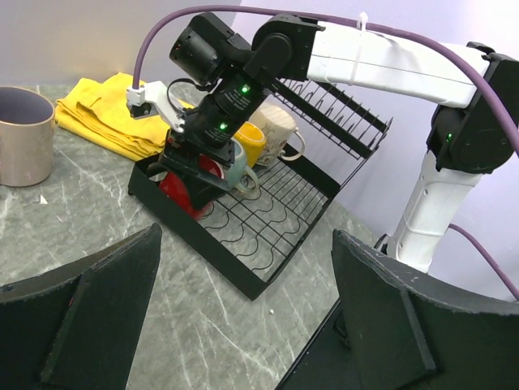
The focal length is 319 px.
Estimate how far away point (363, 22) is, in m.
0.335
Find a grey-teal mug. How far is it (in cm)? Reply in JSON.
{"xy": [240, 165], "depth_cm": 57.7}
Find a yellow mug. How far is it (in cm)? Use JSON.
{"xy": [253, 138], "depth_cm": 65.3}
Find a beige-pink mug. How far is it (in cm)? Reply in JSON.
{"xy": [20, 134], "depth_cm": 39.8}
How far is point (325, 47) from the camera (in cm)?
33.3
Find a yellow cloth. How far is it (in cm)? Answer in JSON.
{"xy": [102, 114], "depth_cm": 60.2}
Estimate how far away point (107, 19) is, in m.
0.648
